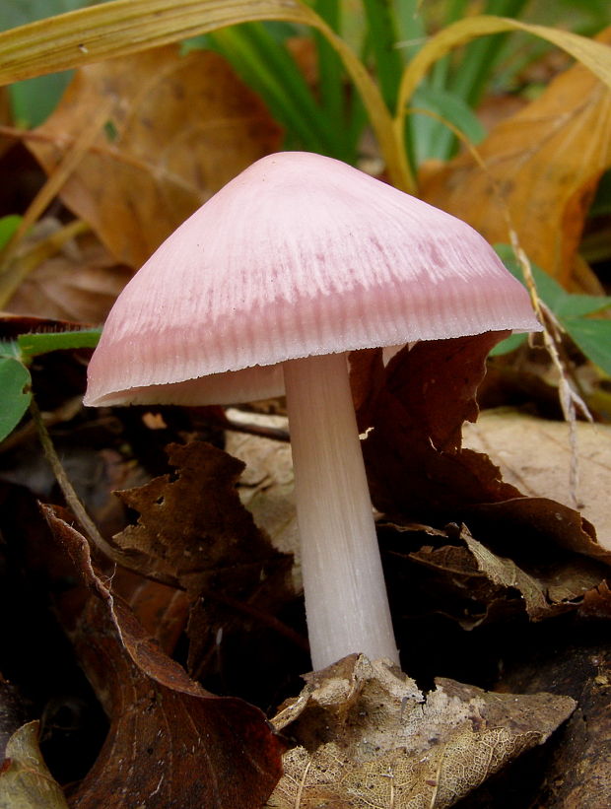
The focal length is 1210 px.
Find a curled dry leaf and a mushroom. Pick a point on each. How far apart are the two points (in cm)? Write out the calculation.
Curled dry leaf: pixel (400, 738), depth ≈ 13.2 cm
Mushroom: pixel (298, 337), depth ≈ 12.5 cm
Offset across the image ≈ 4.5 cm
Depth offset = 13.2 − 12.5 = 0.7 cm
Straight-line distance = √(offset across the image² + depth offset²) = √(4.5² + 0.7²) = 4.6 cm
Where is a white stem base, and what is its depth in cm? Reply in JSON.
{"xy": [334, 516], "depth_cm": 15.0}
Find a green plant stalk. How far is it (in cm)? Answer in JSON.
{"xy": [69, 487], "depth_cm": 15.8}
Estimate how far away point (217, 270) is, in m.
0.130
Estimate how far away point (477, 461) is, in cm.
15.2
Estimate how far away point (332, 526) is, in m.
0.150
